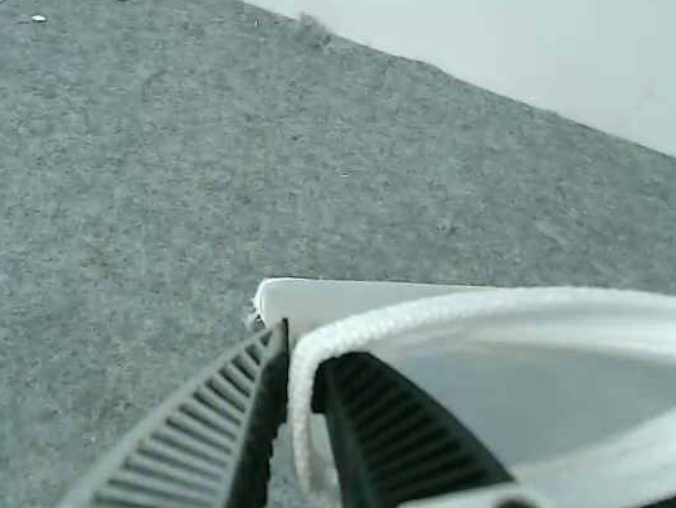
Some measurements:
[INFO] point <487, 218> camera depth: 33.9 cm
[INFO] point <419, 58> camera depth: 41.3 cm
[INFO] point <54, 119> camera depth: 34.9 cm
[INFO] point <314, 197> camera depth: 33.5 cm
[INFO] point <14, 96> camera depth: 35.7 cm
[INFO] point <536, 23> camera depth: 37.2 cm
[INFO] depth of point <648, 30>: 35.1 cm
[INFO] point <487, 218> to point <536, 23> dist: 14.0 cm
